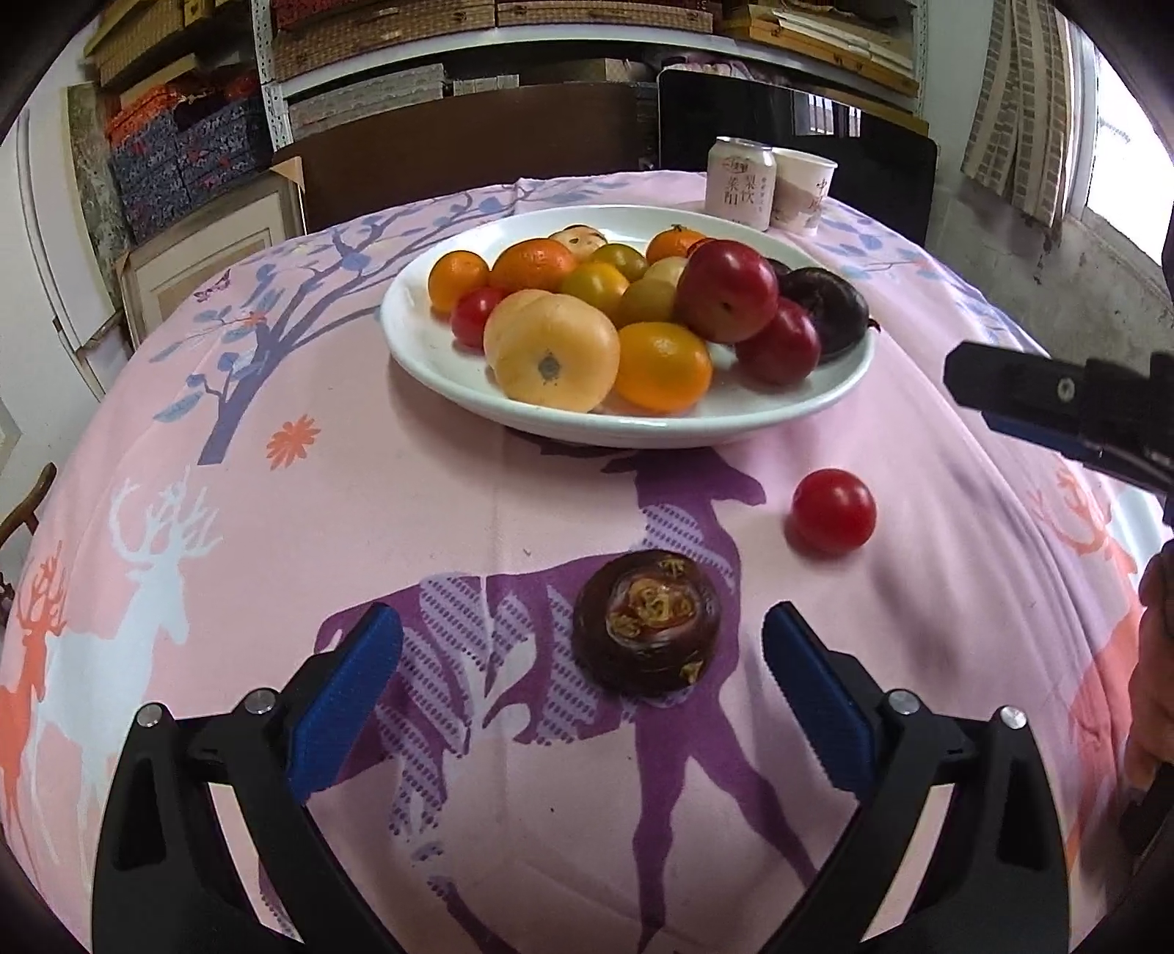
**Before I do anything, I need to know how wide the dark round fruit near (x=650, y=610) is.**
Approximately 4 cm

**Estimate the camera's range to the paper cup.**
Approximately 31 cm

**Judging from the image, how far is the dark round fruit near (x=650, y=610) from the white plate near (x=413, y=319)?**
Approximately 18 cm

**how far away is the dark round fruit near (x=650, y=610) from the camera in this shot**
Approximately 11 cm

